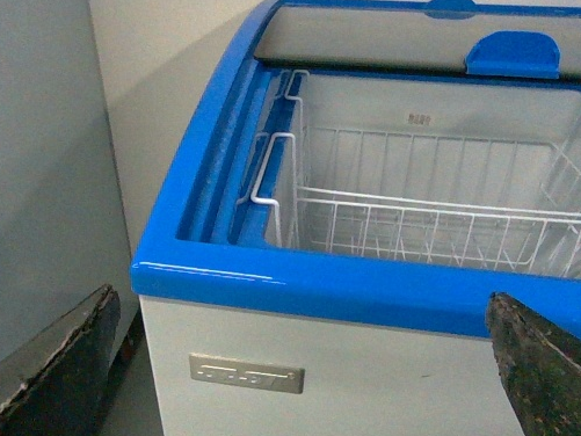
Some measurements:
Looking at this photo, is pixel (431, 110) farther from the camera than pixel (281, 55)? yes
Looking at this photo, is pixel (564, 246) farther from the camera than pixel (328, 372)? yes
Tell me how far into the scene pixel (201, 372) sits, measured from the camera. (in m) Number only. 0.294
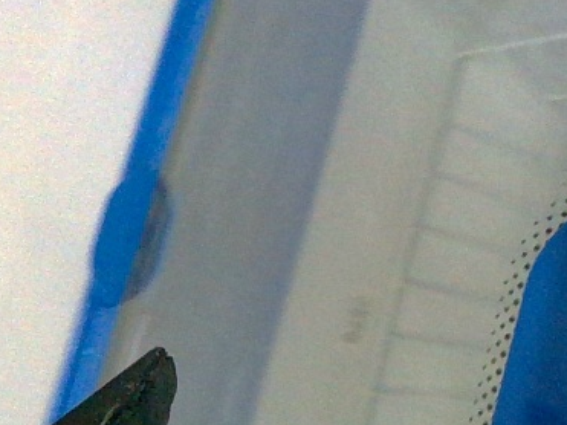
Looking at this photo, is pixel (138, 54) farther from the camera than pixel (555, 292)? yes
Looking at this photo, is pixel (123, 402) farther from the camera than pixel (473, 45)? no
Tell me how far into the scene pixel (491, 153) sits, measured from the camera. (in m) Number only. 0.430
